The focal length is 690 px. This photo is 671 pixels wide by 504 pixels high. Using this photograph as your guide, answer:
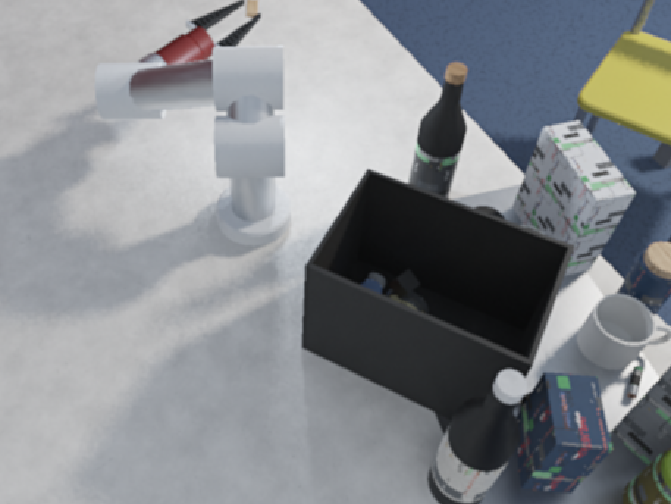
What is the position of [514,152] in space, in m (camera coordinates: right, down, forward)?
(0.627, -0.355, 2.507)

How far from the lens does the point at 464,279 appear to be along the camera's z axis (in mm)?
1104

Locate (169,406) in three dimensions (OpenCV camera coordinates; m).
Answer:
(-0.245, 0.227, 1.017)

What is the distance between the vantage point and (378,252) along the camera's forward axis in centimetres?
115.1

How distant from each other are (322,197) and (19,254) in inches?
21.45

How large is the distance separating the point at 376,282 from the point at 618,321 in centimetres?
37.9

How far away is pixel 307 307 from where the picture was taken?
99.0 centimetres

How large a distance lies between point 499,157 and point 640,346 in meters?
0.459

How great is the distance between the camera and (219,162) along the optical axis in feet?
3.449

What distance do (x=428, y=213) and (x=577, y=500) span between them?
0.431 meters

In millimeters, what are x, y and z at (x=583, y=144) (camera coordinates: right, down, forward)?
(382, -168, 1113)

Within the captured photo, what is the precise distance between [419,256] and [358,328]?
20.1 cm

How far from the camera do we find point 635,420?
99.1cm

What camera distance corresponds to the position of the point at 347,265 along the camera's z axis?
113.1cm

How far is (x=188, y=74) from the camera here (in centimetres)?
110.2

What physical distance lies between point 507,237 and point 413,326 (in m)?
0.203

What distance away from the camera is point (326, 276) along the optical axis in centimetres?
90.9

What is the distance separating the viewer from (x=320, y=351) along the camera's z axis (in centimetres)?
106.9
